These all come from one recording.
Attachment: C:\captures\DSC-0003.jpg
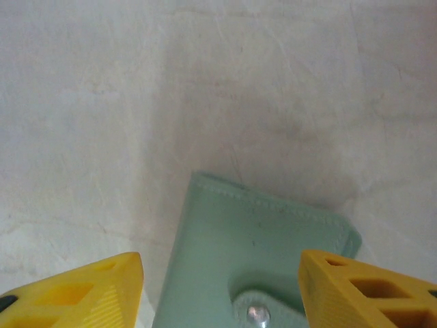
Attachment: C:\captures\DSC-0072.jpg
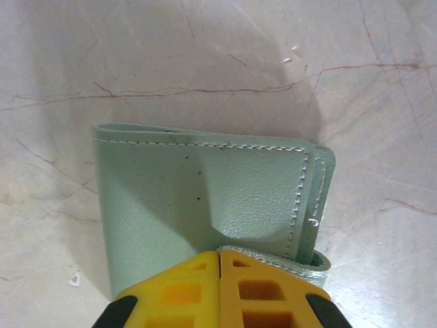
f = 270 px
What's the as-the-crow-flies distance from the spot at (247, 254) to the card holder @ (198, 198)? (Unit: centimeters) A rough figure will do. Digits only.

3

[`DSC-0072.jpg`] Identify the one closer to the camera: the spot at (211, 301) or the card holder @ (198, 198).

spot at (211, 301)

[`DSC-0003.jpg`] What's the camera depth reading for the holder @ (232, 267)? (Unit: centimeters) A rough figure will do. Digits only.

12

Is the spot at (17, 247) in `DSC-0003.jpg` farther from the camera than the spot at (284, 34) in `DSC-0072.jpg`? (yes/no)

yes

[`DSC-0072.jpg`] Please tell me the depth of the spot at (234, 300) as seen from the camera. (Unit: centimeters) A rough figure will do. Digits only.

6

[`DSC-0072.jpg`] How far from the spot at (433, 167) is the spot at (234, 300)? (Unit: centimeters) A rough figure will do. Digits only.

8

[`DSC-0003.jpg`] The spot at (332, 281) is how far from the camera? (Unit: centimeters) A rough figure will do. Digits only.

7

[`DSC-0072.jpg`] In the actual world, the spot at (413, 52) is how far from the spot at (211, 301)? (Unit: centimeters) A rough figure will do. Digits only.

9

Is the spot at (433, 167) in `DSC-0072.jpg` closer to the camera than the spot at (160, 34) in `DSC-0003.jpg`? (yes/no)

yes

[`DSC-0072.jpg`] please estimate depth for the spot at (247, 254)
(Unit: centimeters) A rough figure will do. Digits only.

9

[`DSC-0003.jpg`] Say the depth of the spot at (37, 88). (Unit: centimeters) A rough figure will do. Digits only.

16

